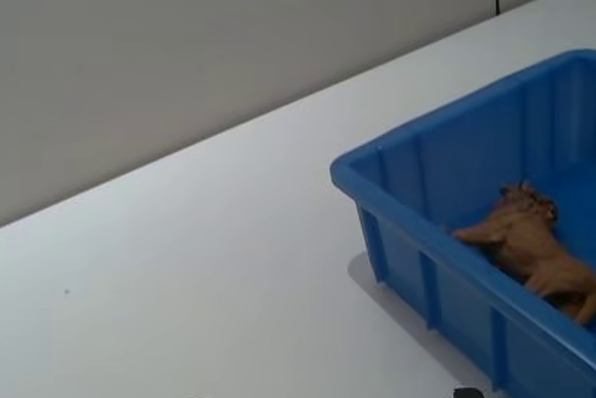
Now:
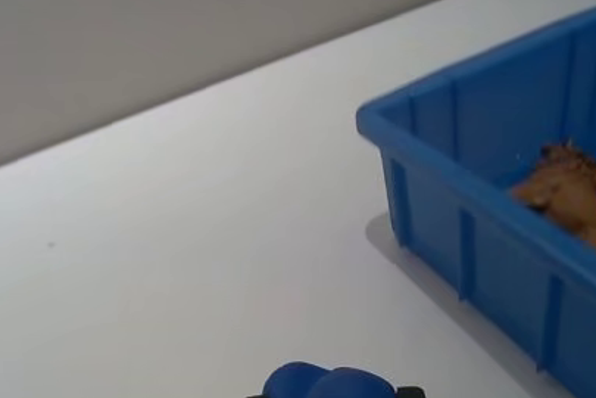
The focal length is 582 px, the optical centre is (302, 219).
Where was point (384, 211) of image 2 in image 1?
[364, 251]
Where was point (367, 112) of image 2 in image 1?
[339, 166]
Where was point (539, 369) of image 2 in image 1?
[495, 388]
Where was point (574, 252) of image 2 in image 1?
[501, 286]
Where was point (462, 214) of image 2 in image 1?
[422, 257]
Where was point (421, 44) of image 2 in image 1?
[403, 91]
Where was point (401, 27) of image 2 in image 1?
[385, 74]
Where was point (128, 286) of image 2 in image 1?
[138, 326]
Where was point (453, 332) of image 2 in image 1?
[423, 358]
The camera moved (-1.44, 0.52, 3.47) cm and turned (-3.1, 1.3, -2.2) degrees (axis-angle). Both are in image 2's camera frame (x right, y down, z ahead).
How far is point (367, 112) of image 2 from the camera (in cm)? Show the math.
Same point in image 1: (339, 166)
Lens distortion: small
Without the rotation = (339, 166) rotated by (3.1, -1.3, 2.2) degrees = (329, 135)
Disparity in x = 329 - 367 = -38 px
Pixels from centre = 329 - 302 = 27 px
Depth = (focal length * move right - pixels from centre * move ahead) / disparity = (582 * (-1.44) - 27 * 3.47) / (-38) = (-838.08 - 93.69) / (-38) = -931.77 / (-38) = 24.5 cm
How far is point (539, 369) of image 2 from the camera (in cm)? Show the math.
Same point in image 1: (495, 388)
Lens distortion: small
Without the rotation = (495, 388) rotated by (3.1, -1.3, 2.2) degrees = (472, 360)
Disparity in x = 472 - 539 = -67 px
Pixels from centre = 472 - 302 = 170 px
Depth = (focal length * move right - pixels from centre * move ahead) / disparity = (582 * (-1.44) - 170 * 3.47) / (-67) = (-838.08 - 589.9) / (-67) = -1427.98 / (-67) = 21.3 cm
